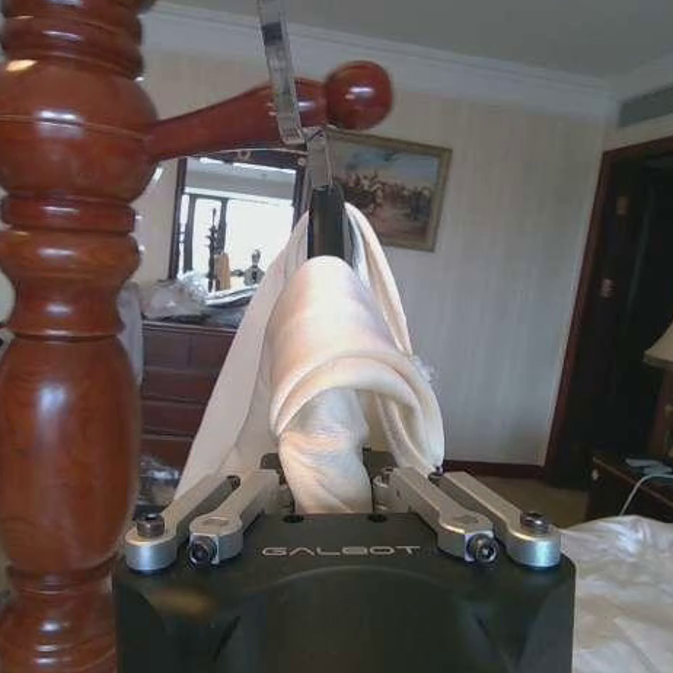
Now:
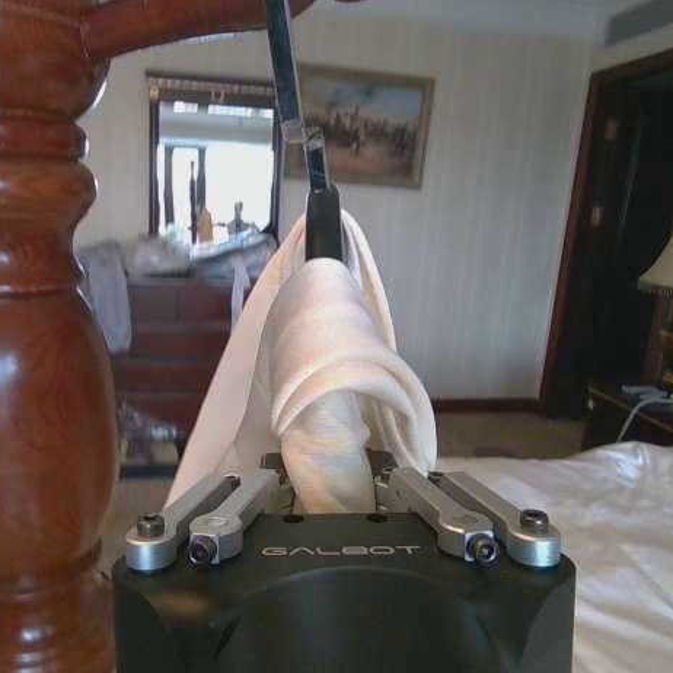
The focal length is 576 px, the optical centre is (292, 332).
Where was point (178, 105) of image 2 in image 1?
[205, 160]
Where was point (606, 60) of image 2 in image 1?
[618, 141]
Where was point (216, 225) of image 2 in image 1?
[233, 273]
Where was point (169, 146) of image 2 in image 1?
[193, 195]
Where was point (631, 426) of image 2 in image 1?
[634, 499]
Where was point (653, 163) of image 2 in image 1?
[662, 241]
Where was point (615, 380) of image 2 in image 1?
[619, 452]
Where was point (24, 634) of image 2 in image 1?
[46, 626]
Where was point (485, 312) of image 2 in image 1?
[493, 376]
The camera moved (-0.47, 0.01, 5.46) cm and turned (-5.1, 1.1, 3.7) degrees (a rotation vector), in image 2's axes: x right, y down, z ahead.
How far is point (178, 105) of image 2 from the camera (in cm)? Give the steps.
Same point in image 1: (205, 160)
Lens distortion: small
With the camera's turn undone = (205, 160) rotated by (5.1, -1.1, -3.7) degrees = (178, 108)
Parallax in y = 108 - 105 = 3 px, too small to triangulate
Depth by eye ≈ 301.5 cm
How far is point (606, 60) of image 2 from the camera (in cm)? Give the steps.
Same point in image 1: (618, 141)
Lens distortion: small
With the camera's turn undone = (618, 141) rotated by (5.1, -1.1, -3.7) degrees = (600, 63)
Parallax in x = 600 - 606 = -6 px, too small to triangulate
Depth by eye ≈ 322.7 cm
